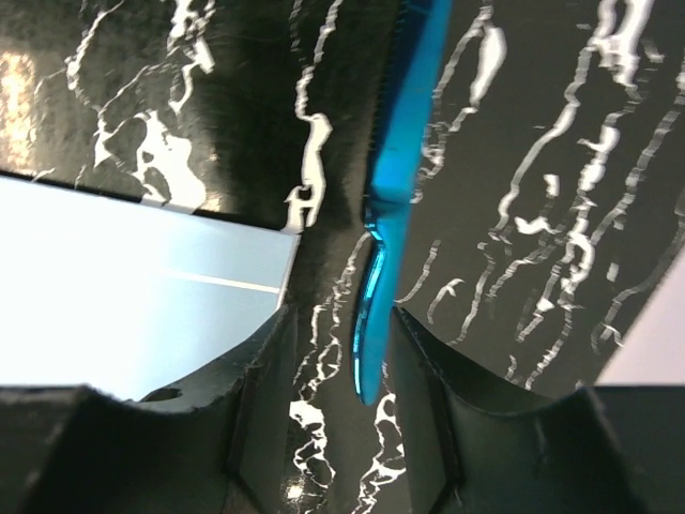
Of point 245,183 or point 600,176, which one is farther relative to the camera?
point 600,176

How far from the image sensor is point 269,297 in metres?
0.191

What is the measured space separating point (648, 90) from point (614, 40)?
2.9 centimetres

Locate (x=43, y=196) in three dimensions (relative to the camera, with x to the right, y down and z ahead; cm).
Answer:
(-11.3, -2.4, 15.4)

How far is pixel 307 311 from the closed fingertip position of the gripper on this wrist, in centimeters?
5.2

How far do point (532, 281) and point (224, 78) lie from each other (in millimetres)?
171

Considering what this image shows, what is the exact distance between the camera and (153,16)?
136 millimetres

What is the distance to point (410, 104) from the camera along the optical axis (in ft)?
0.534

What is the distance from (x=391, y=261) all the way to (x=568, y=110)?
0.099 meters

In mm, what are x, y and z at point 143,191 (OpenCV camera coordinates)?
(-78, -27, 160)

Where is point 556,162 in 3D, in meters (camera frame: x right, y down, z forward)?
(0.094, -0.044, 0.186)

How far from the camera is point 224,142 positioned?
158mm

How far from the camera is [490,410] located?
6.2 centimetres

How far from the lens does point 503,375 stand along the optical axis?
0.242 meters

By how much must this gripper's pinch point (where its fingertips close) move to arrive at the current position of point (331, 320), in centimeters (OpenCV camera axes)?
(-0.6, 0.9, 5.4)

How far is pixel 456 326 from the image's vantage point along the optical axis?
0.718ft

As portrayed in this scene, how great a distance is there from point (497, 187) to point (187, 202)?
0.132 meters

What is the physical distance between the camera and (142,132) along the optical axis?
0.495 feet

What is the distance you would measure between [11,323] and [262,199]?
119 millimetres

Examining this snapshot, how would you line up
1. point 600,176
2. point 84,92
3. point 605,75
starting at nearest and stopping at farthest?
1. point 84,92
2. point 605,75
3. point 600,176

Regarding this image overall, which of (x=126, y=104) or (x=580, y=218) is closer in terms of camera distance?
(x=126, y=104)

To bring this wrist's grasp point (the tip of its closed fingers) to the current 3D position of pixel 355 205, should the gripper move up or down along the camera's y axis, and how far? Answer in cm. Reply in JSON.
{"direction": "up", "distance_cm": 4.3}

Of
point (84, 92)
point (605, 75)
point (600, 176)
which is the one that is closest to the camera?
point (84, 92)

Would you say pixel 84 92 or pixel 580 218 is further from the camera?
pixel 580 218

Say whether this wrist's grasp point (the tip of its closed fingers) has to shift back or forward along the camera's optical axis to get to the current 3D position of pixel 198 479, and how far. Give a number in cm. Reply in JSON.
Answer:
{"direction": "back", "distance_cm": 9.1}

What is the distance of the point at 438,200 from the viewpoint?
0.185 metres

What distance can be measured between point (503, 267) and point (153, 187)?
162 mm
